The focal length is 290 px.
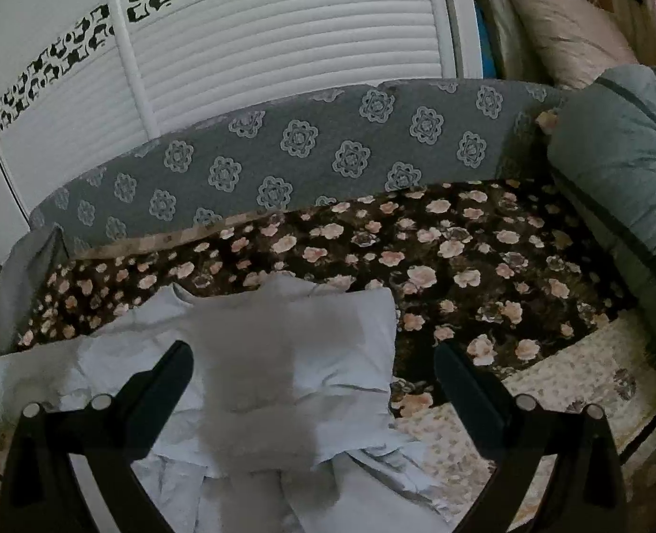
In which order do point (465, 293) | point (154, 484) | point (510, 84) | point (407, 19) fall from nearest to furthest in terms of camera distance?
point (154, 484) < point (465, 293) < point (510, 84) < point (407, 19)

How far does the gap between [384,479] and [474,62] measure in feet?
3.40

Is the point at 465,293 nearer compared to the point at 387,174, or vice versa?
the point at 465,293

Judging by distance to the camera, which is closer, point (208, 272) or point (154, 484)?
point (154, 484)

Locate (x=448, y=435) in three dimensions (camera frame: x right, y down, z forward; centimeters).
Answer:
(12.8, 17.8, 25.3)

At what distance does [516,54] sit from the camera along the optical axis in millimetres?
725

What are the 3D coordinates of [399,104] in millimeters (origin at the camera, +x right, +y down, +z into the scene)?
(161, -351, 555)

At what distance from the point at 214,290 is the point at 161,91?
699 mm

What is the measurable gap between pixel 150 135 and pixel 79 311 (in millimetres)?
615

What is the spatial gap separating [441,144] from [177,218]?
2.167 feet

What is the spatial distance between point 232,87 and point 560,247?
0.92 m

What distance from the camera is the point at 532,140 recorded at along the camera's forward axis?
563 millimetres

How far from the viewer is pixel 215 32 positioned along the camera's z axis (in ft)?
1.98

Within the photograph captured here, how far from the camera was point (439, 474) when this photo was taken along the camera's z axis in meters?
0.22

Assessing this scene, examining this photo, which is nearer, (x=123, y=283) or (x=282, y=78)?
(x=123, y=283)

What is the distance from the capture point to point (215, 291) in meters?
0.50

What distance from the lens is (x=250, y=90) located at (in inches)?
29.06

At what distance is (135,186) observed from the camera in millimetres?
623

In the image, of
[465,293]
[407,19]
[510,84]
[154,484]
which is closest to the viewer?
[154,484]

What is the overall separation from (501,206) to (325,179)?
0.39 meters

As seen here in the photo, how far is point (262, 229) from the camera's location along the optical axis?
60.5 cm

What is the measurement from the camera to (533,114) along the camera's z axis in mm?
539

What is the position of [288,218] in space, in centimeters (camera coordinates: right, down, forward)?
(-8.4, -10.2, 61.7)
